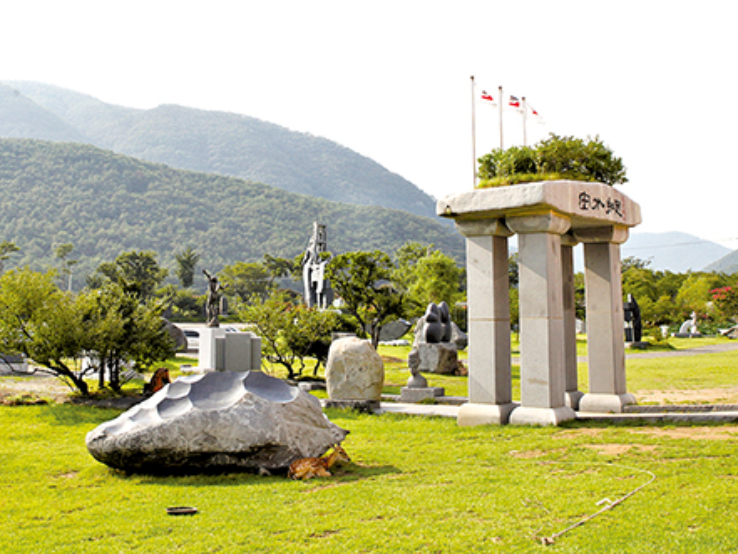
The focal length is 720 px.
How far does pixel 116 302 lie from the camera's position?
16.6 meters

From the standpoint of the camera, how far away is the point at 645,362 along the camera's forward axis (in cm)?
2788

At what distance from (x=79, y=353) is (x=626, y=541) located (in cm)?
1379

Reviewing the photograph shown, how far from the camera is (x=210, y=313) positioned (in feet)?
110

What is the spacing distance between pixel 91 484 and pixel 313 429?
2576 millimetres

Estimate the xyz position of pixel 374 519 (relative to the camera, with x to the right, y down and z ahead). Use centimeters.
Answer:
(3, 204, 604)

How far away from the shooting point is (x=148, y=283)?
71.3 metres

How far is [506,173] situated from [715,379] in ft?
36.9

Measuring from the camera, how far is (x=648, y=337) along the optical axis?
4476 cm

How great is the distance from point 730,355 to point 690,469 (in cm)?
2499

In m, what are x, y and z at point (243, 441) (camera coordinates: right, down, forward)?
(-1.42, 1.84, 7.99)

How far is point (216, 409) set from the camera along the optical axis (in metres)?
8.15

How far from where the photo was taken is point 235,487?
24.6ft

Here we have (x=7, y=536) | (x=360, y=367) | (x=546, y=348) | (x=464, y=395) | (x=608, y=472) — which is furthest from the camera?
(x=464, y=395)

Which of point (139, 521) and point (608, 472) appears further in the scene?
point (608, 472)

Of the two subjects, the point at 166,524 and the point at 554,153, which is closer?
the point at 166,524

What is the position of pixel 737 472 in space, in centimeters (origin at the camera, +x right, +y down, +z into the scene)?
(362, 193, 733)

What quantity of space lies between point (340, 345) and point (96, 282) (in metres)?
68.0

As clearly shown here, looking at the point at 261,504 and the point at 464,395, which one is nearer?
the point at 261,504

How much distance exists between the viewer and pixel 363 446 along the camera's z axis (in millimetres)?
10322

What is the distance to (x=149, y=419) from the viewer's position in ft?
26.6

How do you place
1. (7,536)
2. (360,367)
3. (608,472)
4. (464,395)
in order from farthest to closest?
(464,395) → (360,367) → (608,472) → (7,536)

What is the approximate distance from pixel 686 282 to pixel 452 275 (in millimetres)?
34051
